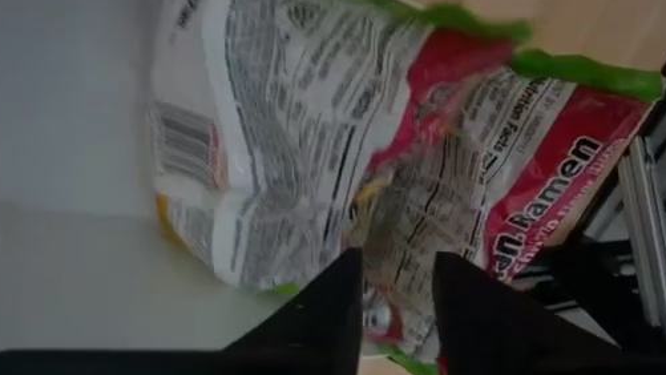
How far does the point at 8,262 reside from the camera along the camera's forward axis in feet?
0.61

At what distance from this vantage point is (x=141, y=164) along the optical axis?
181 millimetres

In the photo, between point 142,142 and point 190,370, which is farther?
point 142,142

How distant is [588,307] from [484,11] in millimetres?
251

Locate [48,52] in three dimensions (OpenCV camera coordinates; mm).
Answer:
(-93, -44, 149)

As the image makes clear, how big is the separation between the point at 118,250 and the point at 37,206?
0.04 metres

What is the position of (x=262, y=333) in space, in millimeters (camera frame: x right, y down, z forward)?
(-10, 22, 64)

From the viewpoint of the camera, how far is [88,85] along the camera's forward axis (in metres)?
0.16

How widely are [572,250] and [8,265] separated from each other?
37.6 cm

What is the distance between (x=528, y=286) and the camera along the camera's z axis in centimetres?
34.3

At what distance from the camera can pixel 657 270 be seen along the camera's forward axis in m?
0.29

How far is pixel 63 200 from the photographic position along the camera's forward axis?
179mm

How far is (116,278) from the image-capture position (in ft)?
0.68

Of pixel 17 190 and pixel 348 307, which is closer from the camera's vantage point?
pixel 348 307

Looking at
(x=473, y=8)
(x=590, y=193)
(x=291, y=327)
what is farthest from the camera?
(x=590, y=193)

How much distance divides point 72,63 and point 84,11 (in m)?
0.02

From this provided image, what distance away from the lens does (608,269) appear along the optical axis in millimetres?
326
